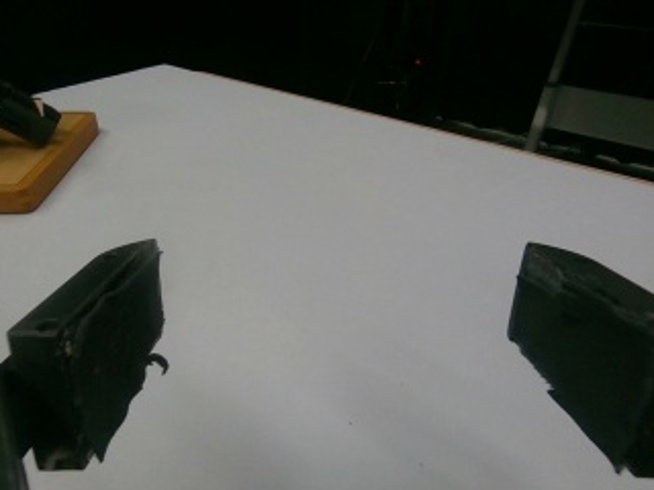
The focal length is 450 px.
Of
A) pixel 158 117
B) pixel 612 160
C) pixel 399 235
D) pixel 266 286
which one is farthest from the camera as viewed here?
pixel 612 160

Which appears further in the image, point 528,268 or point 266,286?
point 266,286

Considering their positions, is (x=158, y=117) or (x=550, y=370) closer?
(x=550, y=370)

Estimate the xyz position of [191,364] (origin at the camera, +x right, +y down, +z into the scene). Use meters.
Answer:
(-0.067, 0.059, 0.215)

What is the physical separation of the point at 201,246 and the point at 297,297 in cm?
8.2

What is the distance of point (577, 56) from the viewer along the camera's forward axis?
5.109ft

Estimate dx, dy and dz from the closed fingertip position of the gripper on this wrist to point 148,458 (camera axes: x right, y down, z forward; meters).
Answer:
(-0.073, 0.081, 0.062)

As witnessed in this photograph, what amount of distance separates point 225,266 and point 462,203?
0.649 ft

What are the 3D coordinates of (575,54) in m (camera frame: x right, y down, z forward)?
(0.831, -0.643, 1.555)

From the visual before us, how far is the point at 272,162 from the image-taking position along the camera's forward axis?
0.410 m

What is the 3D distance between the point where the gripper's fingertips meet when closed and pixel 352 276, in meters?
0.169

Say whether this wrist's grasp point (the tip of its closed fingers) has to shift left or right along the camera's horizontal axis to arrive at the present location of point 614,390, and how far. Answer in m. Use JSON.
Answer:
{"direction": "right", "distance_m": 0.046}

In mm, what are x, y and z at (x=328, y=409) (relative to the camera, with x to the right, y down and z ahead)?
(0, 74, 201)

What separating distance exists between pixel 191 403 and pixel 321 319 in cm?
8.3

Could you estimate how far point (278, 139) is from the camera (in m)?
0.456

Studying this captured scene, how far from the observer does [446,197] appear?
372 millimetres

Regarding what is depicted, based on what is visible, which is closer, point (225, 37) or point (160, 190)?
point (160, 190)

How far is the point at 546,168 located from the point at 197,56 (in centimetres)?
147.1

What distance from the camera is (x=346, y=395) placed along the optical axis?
0.208m

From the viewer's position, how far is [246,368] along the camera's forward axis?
216 millimetres

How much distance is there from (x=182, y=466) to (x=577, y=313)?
0.517ft

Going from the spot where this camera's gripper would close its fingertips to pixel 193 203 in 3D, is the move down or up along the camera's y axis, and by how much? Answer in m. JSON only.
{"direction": "up", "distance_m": 0.039}

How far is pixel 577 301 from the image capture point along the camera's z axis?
8.2cm

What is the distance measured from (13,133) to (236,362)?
1.081ft

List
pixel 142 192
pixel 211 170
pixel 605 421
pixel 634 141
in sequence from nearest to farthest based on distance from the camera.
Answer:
pixel 605 421, pixel 142 192, pixel 211 170, pixel 634 141

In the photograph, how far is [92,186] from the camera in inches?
14.01

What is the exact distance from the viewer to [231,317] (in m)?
0.244
